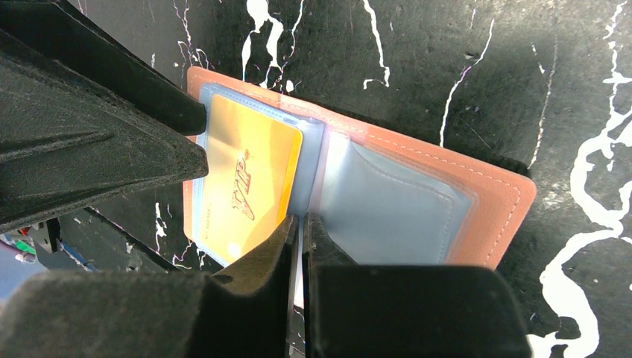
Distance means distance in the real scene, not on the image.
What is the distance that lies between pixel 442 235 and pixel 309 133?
0.06m

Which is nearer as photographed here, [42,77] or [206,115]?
[42,77]

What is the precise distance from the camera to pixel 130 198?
23.1cm

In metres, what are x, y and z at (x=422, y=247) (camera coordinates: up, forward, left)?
(-0.025, 0.123, -0.040)

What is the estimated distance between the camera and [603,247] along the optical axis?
0.332 ft

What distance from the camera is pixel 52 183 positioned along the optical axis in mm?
109

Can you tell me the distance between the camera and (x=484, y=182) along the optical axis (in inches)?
4.33

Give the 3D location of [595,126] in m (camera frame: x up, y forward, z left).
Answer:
(0.016, 0.093, -0.081)

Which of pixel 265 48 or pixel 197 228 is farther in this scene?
pixel 197 228

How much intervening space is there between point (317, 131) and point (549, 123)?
7.9cm

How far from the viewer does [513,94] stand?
10.1cm

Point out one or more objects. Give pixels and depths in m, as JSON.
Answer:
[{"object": "gold-orange credit card", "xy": [246, 179], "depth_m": 0.152}, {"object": "card holder", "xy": [493, 200], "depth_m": 0.110}]

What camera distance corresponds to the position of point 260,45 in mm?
141

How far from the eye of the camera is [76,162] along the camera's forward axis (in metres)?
0.11

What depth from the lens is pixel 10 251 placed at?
0.41 metres

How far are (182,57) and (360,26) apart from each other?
0.320 feet

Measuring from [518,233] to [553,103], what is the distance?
0.04 m

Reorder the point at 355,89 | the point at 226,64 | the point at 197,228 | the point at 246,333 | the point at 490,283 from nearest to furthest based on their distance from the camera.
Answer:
the point at 490,283 → the point at 246,333 → the point at 355,89 → the point at 226,64 → the point at 197,228
